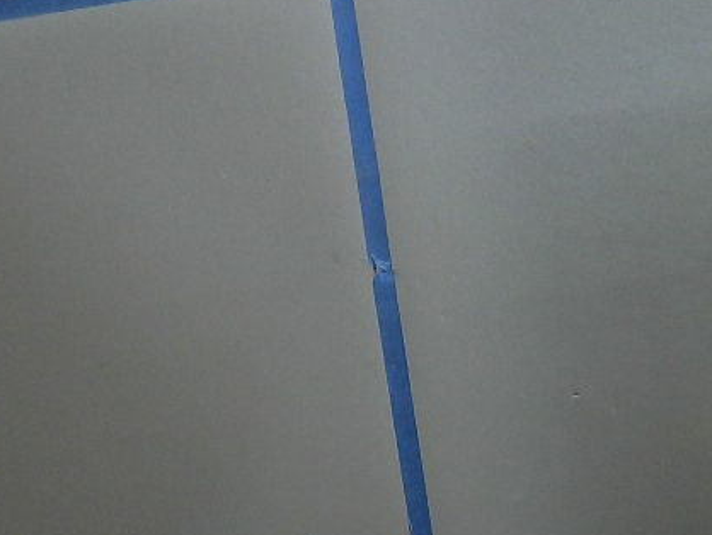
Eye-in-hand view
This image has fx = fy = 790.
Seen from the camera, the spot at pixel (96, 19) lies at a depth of 34 cm.
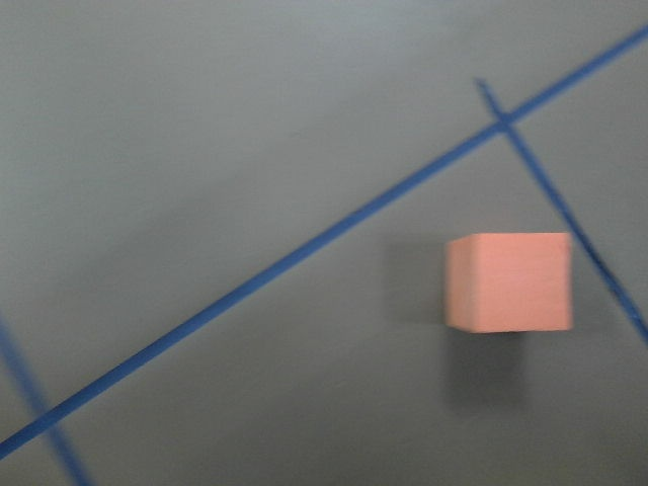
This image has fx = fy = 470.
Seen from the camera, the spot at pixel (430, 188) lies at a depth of 33 cm.
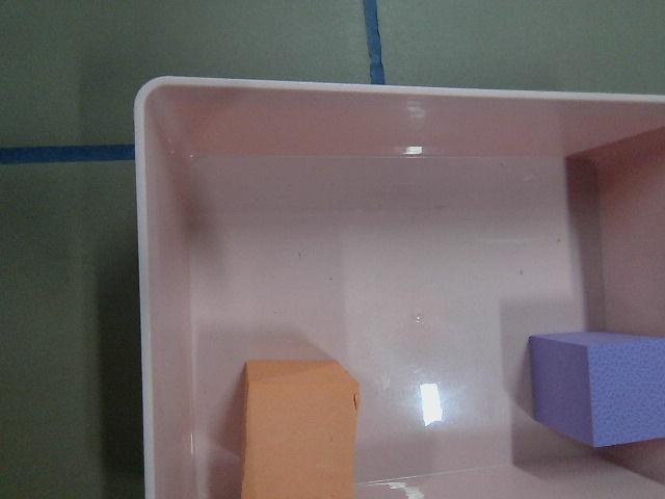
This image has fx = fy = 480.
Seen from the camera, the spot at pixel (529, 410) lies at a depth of 35 cm.
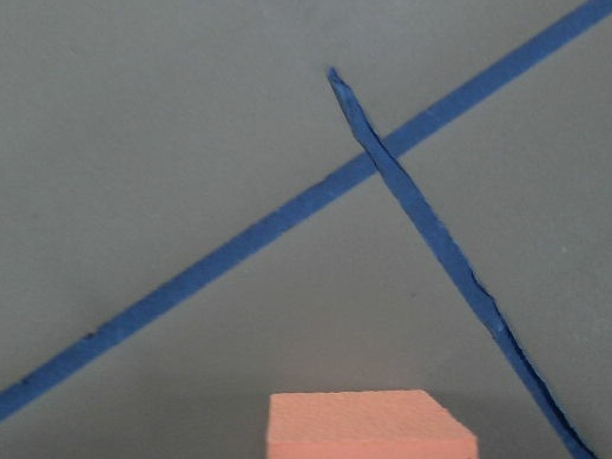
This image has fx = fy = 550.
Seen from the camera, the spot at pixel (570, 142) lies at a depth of 22 cm.
